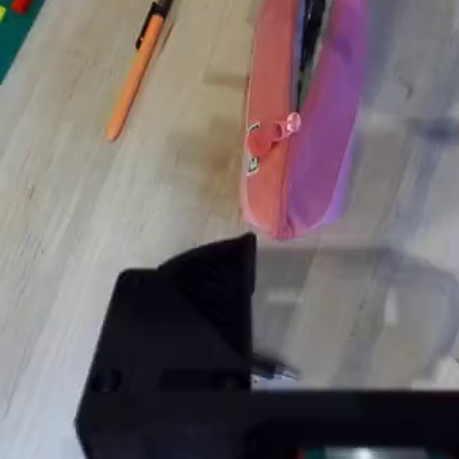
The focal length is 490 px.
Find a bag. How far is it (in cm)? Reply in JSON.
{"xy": [306, 77], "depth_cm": 31.6}
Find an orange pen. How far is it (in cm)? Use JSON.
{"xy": [146, 39], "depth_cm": 41.8}
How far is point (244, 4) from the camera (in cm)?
42.7
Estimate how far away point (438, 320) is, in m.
0.377
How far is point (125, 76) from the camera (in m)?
0.422
